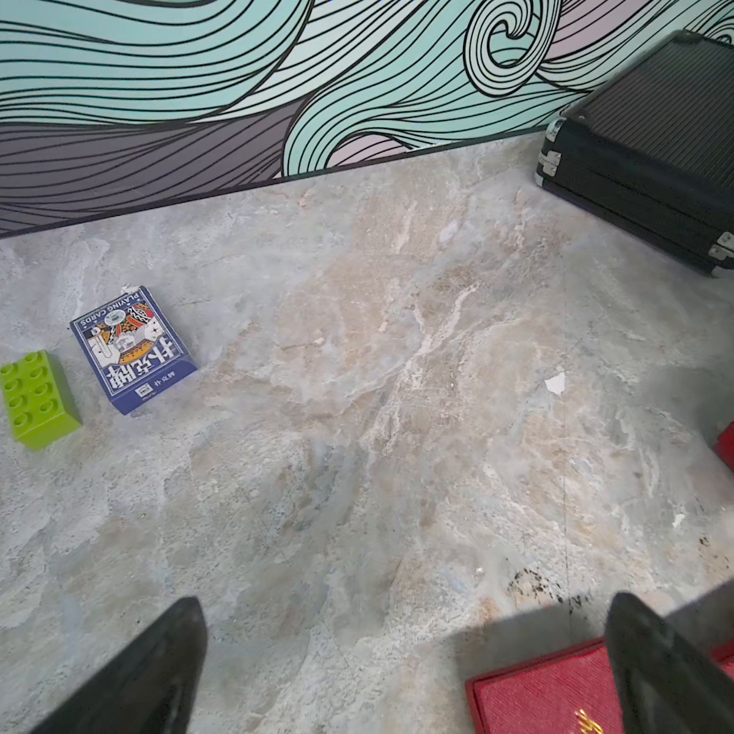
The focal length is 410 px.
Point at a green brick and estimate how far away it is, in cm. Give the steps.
Pixel: (37, 400)
Edges: (23, 358), (51, 443)
Size in the image = √((51 - 23)² + (443 - 358)²) = 89 px
Physical size ≈ 6.8 cm
Depth = focal length · physical size / size in the image = 410 · 6.8 / 89 = 31.3 cm
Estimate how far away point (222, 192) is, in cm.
46.8
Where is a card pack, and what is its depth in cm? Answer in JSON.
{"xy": [133, 350], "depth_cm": 30.9}
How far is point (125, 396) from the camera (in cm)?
29.2
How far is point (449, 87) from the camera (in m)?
0.48
